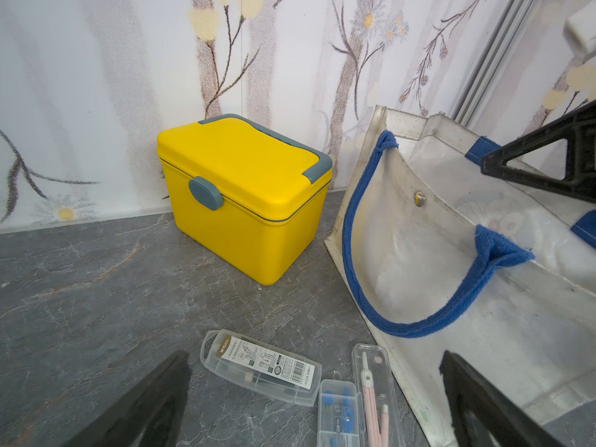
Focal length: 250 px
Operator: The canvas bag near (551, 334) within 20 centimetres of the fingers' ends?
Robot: yes
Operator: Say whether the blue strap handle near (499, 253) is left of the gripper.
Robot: no
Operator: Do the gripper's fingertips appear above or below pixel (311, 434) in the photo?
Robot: In the photo, the gripper's fingertips are above pixel (311, 434).
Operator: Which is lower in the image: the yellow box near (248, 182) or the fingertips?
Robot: In the image, the fingertips appear lower than the yellow box near (248, 182).
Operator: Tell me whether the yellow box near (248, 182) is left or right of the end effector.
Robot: Left, no doubt.
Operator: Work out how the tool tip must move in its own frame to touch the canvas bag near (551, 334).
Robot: The gripper should go 15.7 centimetres right, 5.0 centimetres down and 5.4 centimetres forward.
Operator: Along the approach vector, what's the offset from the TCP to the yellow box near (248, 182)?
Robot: 20.6 centimetres from the fingertips.
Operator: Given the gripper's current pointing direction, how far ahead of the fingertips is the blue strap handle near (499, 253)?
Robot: 7.2 centimetres.
